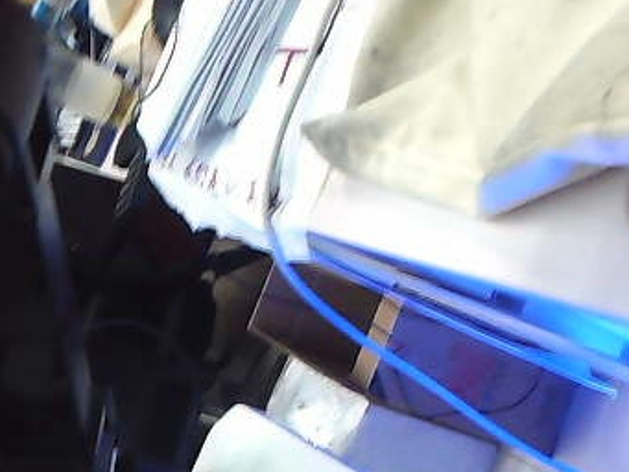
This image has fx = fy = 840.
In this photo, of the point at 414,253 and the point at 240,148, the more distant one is the point at 240,148.
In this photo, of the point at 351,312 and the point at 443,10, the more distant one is the point at 351,312.
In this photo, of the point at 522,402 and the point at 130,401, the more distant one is the point at 130,401.
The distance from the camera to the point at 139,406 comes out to 1.7 meters.
